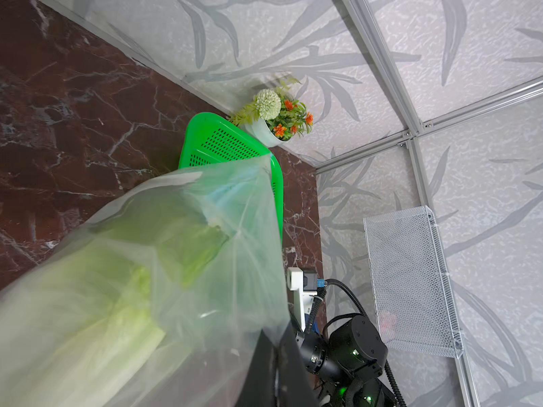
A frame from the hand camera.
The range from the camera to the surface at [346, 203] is 0.89 metres.
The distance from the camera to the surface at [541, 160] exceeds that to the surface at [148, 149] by 0.09 metres.
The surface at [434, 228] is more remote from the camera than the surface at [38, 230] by 0.32 metres.
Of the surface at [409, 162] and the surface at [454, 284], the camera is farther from the surface at [409, 162].
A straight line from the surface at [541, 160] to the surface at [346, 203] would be 0.52 metres long.
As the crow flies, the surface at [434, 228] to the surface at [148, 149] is 0.76 metres.
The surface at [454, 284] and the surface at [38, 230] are 0.90 metres apart.
